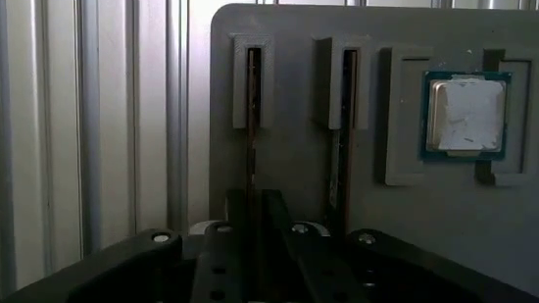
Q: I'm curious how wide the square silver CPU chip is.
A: 3.2 centimetres
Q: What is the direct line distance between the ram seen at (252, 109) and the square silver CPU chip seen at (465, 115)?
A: 8.7 centimetres
